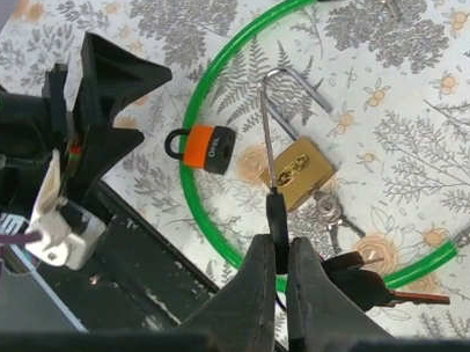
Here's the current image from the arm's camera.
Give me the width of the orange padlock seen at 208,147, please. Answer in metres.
~0.042 m
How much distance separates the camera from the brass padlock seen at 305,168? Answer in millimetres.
~449 mm
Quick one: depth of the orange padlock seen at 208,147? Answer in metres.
~0.484 m
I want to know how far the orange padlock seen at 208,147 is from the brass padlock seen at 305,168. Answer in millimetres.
~100 mm
